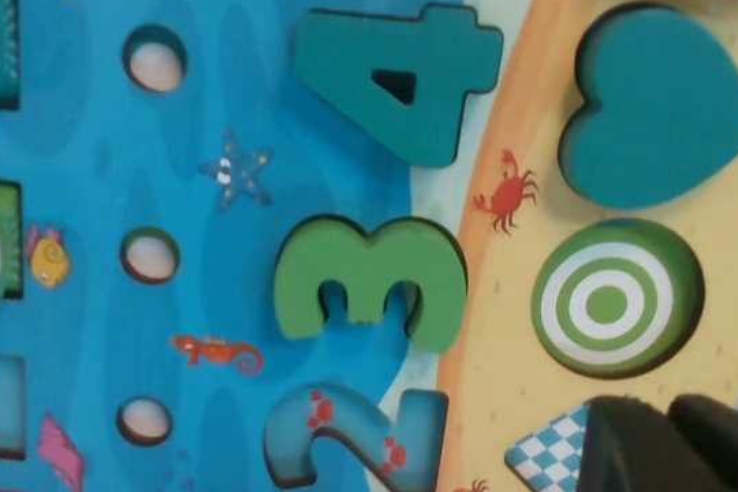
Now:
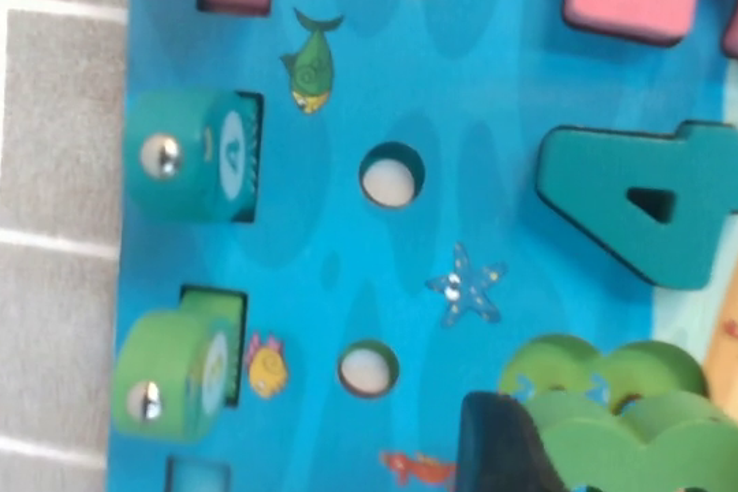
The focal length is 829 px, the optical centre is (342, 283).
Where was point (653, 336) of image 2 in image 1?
[412, 213]
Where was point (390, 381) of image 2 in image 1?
[174, 267]
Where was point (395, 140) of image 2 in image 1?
[155, 22]
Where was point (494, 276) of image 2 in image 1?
[262, 160]
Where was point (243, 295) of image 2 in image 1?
[17, 185]
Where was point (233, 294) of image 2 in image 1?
[6, 184]
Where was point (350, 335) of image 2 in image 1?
[129, 222]
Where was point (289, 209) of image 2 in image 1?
[54, 97]
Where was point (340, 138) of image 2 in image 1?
[99, 22]
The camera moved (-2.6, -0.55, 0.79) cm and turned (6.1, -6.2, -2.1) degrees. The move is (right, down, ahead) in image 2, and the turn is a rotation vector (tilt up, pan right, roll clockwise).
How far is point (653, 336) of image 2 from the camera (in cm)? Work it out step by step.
Match in image 1: (412, 213)
Lens distortion: small
Without the rotation = (412, 213) rotated by (-6.1, 6.2, 2.1) degrees = (504, 305)
Disparity in x = 504 - 653 = -149 px
Pixels from centre = 504 - 342 = 162 px
Depth = (focal length * move right - pixels from centre * move ahead) / disparity = (829 * (-2.6) - 162 * 0.79) / (-149) = (-2155.4 - 127.98) / (-149) = -2283.38 / (-149) = 15.3 cm
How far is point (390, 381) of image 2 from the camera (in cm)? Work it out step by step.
Match in image 1: (174, 267)
Lens distortion: small
Without the rotation = (174, 267) rotated by (-6.1, 6.2, 2.1) degrees = (264, 351)
Disparity in x = 264 - 390 = -126 px
Pixels from centre = 264 - 342 = -78 px
Depth = (focal length * move right - pixels from centre * move ahead) / disparity = (829 * (-2.6) - (-78) * 0.79) / (-126) = (-2155.4 - (-61.62)) / (-126) = -2093.78 / (-126) = 16.6 cm
